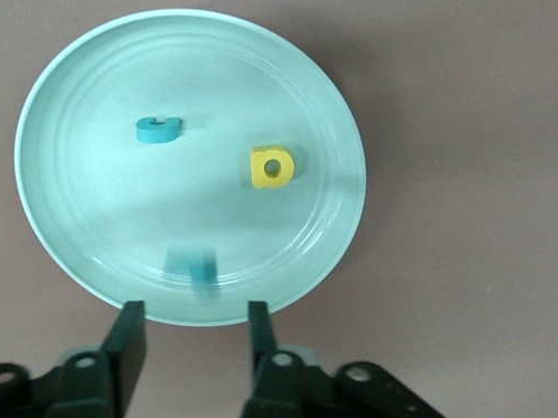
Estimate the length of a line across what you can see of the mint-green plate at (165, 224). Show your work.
True size ~ 19.6 cm
Edge pixels: (22, 111), (358, 222)
Size in pixels = sqrt((358 - 22)**2 + (222 - 111)**2) = 354 px
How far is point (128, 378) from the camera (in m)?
0.134
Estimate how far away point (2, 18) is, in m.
0.239
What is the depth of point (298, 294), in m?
0.261
